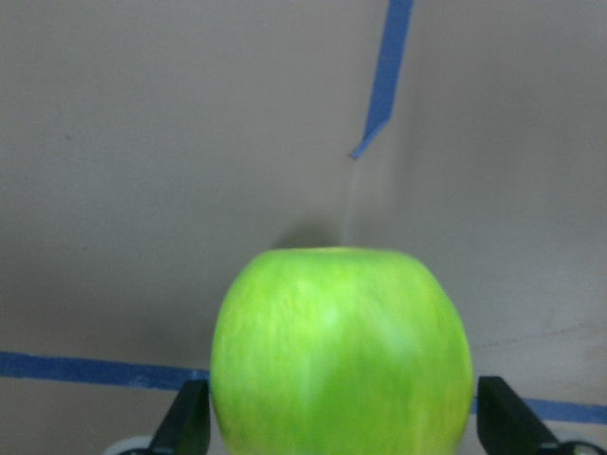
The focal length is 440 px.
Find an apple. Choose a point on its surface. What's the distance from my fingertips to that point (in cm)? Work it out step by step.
Where the fingertips would meet: pixel (340, 386), depth ≈ 16.0 cm
Apple: pixel (340, 355), depth ≈ 13.1 cm
Forward = object depth − fingertip depth = 13.1 − 16.0 = -2.9 cm
Right of the fingertips ≈ -0.2 cm
Down from the fingertips ≈ -2.0 cm
Total distance = √(forward² + right² + down²) = √((-2.9)² + (-0.2)² + (-2.0)²) = 3.5 cm
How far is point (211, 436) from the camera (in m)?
0.185
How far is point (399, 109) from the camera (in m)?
0.181
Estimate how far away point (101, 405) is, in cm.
17.7
